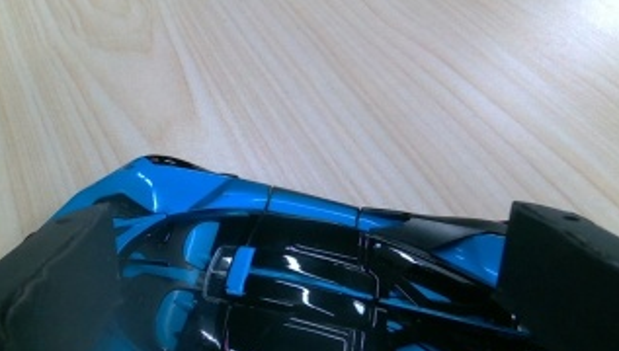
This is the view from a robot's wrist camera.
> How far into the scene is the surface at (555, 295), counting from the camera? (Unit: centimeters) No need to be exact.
Approximately 8 cm.
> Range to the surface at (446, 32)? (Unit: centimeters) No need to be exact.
Estimated at 21 cm.
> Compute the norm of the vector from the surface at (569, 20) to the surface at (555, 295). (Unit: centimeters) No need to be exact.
Around 20 cm.
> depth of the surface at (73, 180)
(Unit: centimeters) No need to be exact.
14 cm from the camera.
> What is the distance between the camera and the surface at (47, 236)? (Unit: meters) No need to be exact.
Its depth is about 0.07 m.
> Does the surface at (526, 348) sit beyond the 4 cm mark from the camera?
yes
